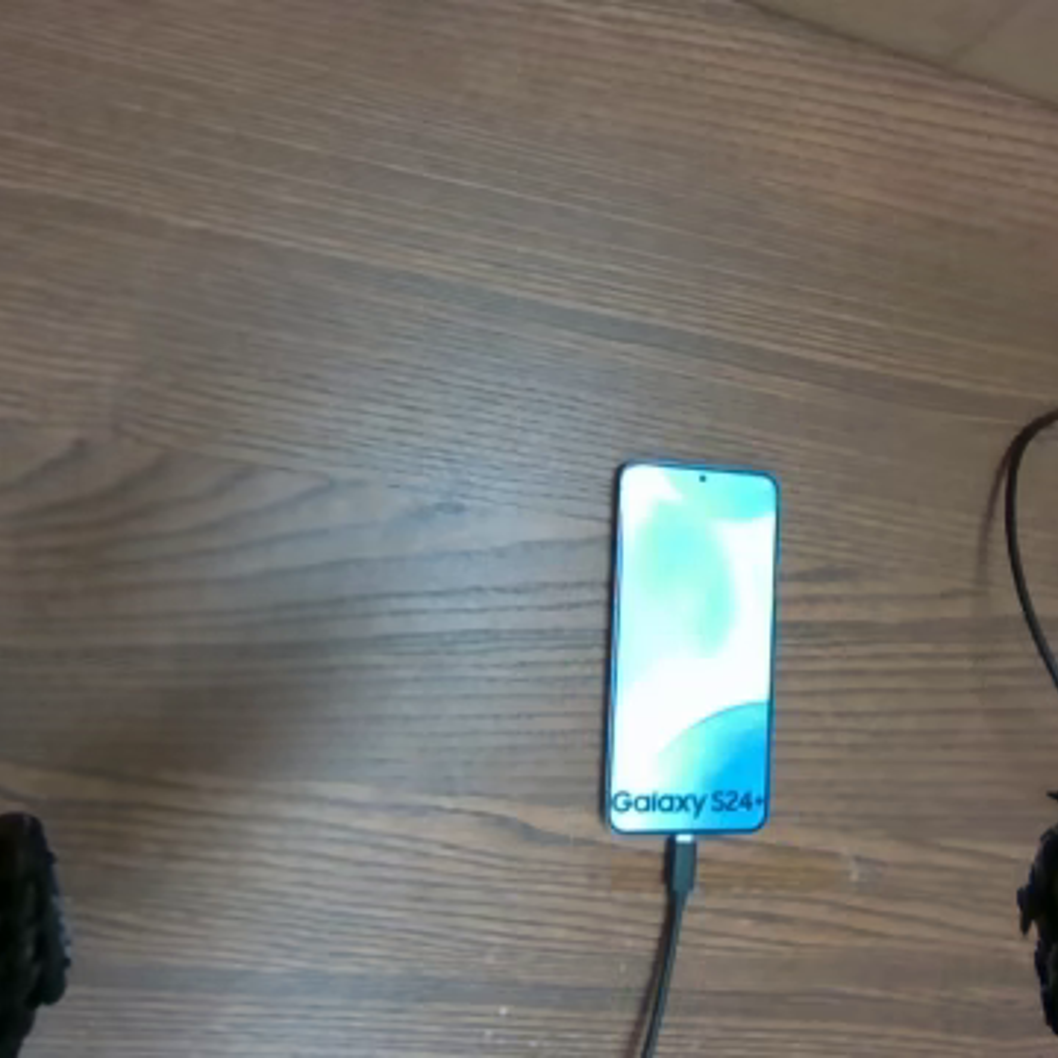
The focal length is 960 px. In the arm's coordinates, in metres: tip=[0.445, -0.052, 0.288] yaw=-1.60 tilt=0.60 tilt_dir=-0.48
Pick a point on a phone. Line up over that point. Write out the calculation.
Phone: at (697, 512)
Going straight down, the gripper lands at: (302, 668)
Offset right in the image: about 0.166 m
Offset up in the image: about 0.066 m
Image right, in the arm's axes = (cos(yaw), sin(yaw)) = (cos(-1.60), sin(-1.60)) = (-0.029, -1.000)
Image up, in the arm's axes = (-sin(yaw), cos(yaw)) = (1.000, -0.029)
Move = offset right * image right + offset up * image up = 0.166 * (-0.029, -1.000) + 0.066 * (1.000, -0.029) = (0.061, -0.168) m
Goal = tip + move = (0.445, -0.052) + (0.061, -0.168) = (0.506, -0.220) m
Distance to move = sqrt(0.061^2 + (-0.168)^2) = 0.179 m
Already lined up (within 0.02 m)? 0.179 >= 0.02, so no
